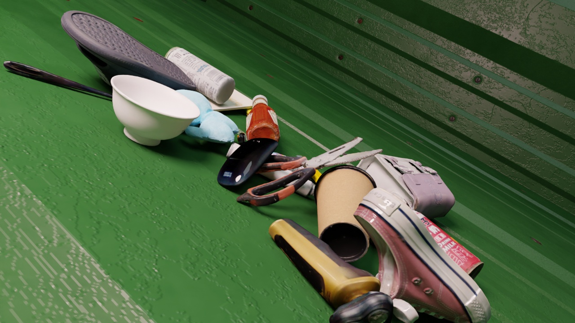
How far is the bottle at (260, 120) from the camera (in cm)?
80.8
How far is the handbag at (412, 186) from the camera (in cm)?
80.9
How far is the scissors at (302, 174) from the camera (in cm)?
58.1
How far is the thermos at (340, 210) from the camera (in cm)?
55.7
